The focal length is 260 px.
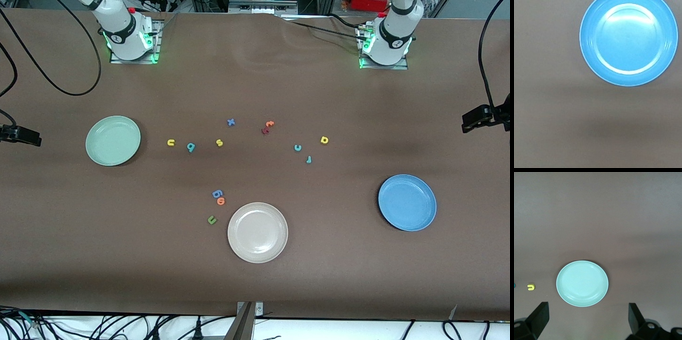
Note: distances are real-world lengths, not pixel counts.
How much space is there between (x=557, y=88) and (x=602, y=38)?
0.488ft

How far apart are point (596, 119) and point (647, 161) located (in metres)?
0.15

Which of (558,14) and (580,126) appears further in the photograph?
(580,126)

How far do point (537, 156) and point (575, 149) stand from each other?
0.10 meters

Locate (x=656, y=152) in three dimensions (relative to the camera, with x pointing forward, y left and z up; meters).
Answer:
(0.579, -0.133, -0.156)

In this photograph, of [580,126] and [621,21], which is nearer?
[621,21]

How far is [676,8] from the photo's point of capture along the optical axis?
0.52m

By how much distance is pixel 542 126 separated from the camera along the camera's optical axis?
0.60 m

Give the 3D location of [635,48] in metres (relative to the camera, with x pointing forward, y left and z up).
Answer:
(0.538, -0.079, 0.073)

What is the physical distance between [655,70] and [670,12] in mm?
120

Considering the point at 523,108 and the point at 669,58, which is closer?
the point at 669,58

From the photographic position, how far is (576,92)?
577 mm

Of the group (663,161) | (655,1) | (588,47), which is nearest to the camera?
(655,1)

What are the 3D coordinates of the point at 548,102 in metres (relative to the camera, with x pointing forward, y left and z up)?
(0.591, 0.111, -0.043)

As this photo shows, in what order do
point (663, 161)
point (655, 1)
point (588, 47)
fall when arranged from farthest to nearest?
point (663, 161)
point (588, 47)
point (655, 1)

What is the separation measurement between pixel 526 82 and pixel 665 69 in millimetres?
308

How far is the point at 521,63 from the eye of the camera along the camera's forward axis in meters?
0.58

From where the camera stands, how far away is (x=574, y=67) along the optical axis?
1.859ft

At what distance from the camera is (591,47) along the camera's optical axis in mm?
545

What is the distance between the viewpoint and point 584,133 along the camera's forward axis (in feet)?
1.95

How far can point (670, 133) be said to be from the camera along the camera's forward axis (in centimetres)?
56.7

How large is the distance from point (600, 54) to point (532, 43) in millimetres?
148

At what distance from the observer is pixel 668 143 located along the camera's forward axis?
1.876 ft
